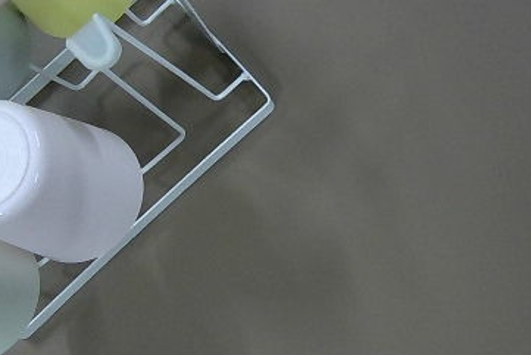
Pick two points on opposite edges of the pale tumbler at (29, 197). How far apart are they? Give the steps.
Actual size ≈ 6.2 cm
Edges: (15, 244), (55, 116)
Size in the image = √((55 - 15)² + (244 - 116)²) = 134 px
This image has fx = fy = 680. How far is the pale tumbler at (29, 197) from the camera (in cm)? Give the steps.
Depth = focal length · actual size / size in the image = 680 · 6.2 / 134 = 31.5 cm
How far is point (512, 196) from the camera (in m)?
0.424
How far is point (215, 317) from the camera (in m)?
0.433
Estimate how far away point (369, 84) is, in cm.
44.9
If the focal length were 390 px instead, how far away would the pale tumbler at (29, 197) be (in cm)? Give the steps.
Depth = focal length · actual size / size in the image = 390 · 6.2 / 134 = 18.0 cm
